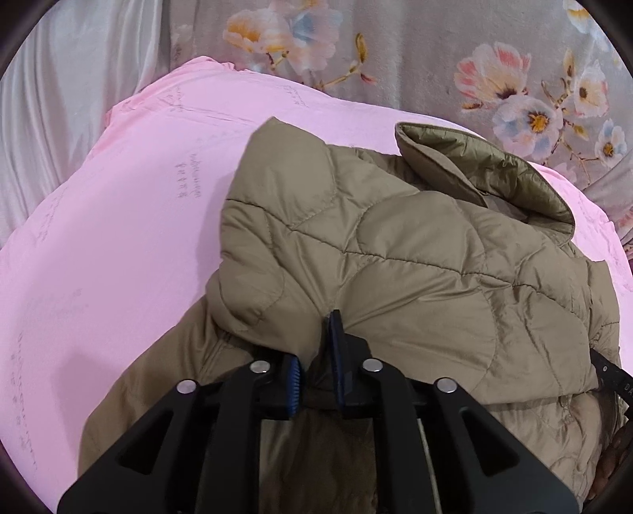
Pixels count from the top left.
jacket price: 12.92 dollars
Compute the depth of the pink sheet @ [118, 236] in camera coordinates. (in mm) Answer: About 161 millimeters from the camera.
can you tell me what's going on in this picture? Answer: a black gripper is reaching toward a partly folded olive-tan quilted jacket lying on a pink surface, with floral fabric behind it.
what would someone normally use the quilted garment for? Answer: wearing to keep warm
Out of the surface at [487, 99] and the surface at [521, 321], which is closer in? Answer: The surface at [521, 321] is the nearer one.
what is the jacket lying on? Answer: a pink sheet or cushion
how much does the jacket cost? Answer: the jacket costs 12.92 dollars.
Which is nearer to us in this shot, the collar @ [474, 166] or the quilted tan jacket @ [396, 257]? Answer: The quilted tan jacket sits closer.
